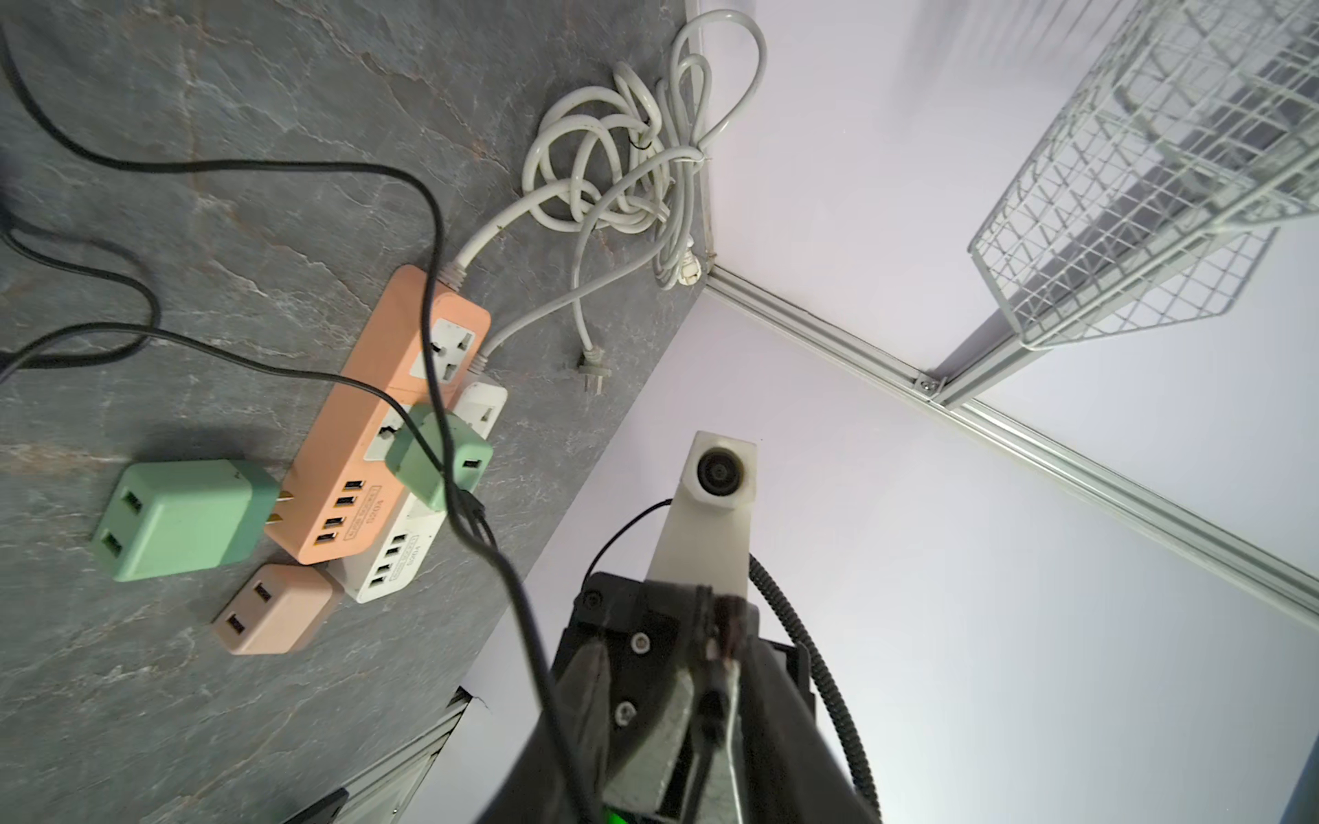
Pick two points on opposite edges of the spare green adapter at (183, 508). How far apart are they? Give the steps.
True span ≈ 4.6 cm
Endpoints: (177, 460), (192, 571)
Span in pixels = √((192 - 177)² + (571 - 460)²) = 112 px
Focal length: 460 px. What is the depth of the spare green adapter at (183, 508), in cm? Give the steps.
Depth = focal length · true span / span in pixels = 460 · 4.6 / 112 = 18.9 cm
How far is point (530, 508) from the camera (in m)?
0.553
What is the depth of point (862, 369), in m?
0.716
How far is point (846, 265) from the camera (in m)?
0.591
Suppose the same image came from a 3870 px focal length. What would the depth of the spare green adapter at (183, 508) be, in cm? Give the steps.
Depth = focal length · true span / span in pixels = 3870 · 4.6 / 112 = 158.9 cm
